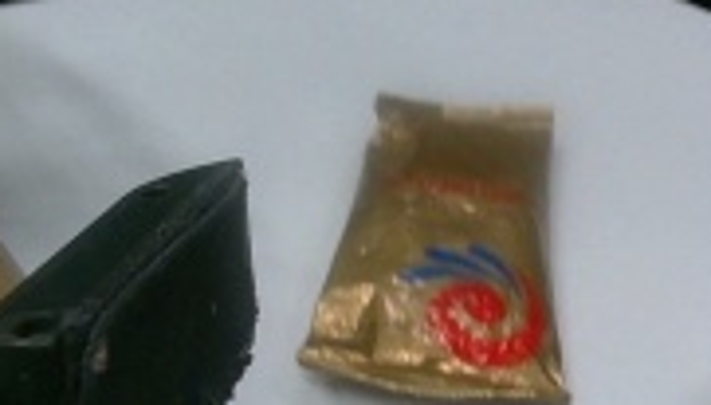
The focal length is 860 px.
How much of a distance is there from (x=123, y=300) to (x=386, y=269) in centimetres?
26.5

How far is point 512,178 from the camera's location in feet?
1.255

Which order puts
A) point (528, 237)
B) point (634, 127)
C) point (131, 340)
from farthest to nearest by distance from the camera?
point (634, 127)
point (528, 237)
point (131, 340)

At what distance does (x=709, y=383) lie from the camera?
30.8 cm

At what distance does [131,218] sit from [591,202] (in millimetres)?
354

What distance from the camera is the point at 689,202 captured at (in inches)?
15.96

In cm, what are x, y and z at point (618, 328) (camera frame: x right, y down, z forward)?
(10.7, 5.1, 33.5)

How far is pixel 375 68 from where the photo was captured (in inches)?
20.78

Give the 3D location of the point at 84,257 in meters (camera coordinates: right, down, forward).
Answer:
(-0.021, 0.004, 0.074)

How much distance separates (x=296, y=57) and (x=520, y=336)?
0.287 meters

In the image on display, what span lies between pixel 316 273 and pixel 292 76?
18.2 cm

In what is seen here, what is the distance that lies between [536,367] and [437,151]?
0.130m

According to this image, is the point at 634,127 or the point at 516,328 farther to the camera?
the point at 634,127

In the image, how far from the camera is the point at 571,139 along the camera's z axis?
17.98 inches

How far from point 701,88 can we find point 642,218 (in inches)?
6.19

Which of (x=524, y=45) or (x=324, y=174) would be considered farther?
(x=524, y=45)

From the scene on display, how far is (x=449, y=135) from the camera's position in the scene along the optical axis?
41.2 cm

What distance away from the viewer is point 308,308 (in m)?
0.351

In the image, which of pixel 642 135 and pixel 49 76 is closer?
pixel 642 135

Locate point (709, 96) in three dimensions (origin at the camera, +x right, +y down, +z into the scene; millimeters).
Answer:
(219, -66, 500)

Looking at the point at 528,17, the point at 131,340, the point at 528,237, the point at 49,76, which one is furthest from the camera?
the point at 528,17

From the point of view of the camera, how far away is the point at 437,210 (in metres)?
0.360

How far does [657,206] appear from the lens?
1.324 feet
